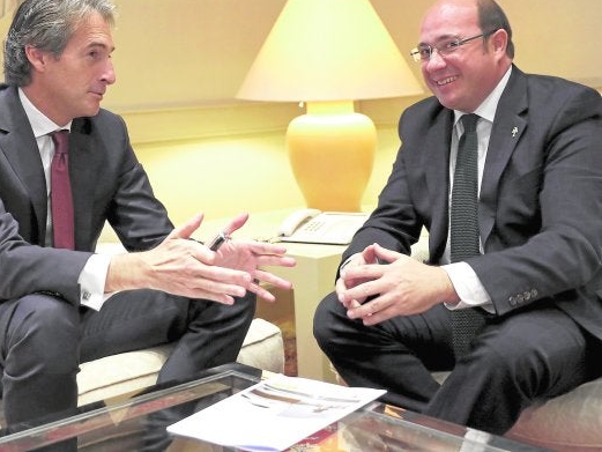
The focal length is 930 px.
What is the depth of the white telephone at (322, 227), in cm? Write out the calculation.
Opposite edges: (276, 239), (368, 215)
Physical size across the line of sight ≈ 30.4 cm
Size in the image = √((368 − 276)² + (239 − 215)²) = 95 px
Distance = focal length × physical size / size in the image = 930 × 30.4 / 95 = 297.6 cm
